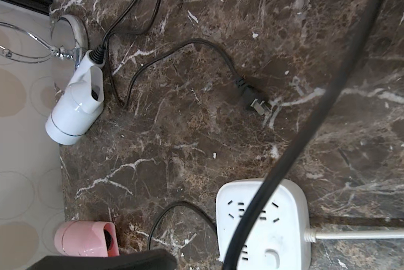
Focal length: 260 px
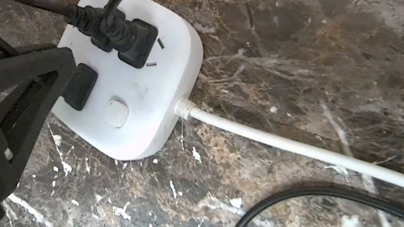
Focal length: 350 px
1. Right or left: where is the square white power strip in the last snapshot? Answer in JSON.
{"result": "left"}
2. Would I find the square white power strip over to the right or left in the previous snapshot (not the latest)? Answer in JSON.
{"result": "right"}
